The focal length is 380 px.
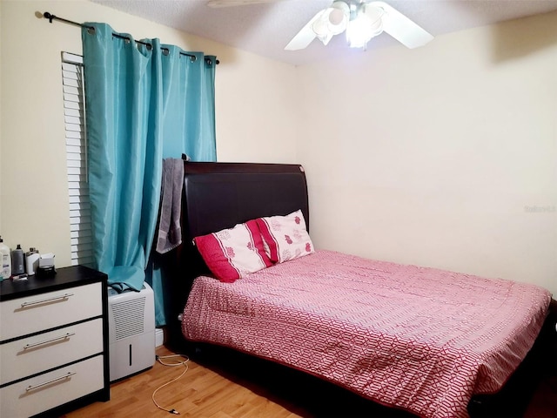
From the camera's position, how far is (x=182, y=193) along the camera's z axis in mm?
2586

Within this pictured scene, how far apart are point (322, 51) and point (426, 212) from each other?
63.5 inches

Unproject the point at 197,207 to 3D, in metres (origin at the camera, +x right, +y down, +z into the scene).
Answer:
(-0.57, -0.01, 2.65)

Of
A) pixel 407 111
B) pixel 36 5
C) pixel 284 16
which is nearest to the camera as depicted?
pixel 36 5

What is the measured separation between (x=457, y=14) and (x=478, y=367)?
2171 mm

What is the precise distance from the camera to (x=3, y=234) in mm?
2070

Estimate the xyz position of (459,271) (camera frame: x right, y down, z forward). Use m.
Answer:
(1.38, 0.47, 2.90)

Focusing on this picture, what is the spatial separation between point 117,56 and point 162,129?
51 centimetres

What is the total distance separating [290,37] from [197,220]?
61.8 inches

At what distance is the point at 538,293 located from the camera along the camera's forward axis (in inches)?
90.2

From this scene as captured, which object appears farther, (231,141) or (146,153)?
(231,141)

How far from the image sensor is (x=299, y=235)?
3201mm

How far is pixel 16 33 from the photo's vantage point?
2057mm

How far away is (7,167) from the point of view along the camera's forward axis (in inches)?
81.4

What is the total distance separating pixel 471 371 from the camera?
148 cm

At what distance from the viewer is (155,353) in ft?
8.43

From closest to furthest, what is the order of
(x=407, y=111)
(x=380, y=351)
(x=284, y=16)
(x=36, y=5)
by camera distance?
(x=380, y=351)
(x=36, y=5)
(x=284, y=16)
(x=407, y=111)

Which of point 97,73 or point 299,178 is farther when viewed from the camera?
point 299,178

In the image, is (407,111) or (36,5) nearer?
(36,5)

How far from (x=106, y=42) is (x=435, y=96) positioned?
91.7 inches

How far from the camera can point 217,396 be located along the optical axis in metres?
2.16

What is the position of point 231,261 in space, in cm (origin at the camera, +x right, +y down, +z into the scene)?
(-32, 35, 256)

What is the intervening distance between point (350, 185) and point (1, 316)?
8.72 ft
